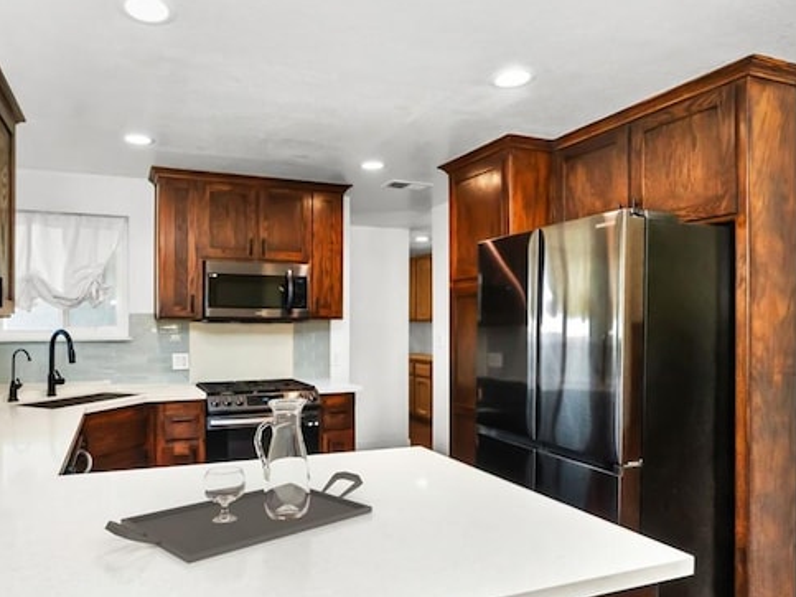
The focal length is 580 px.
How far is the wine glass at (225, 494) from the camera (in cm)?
116.7
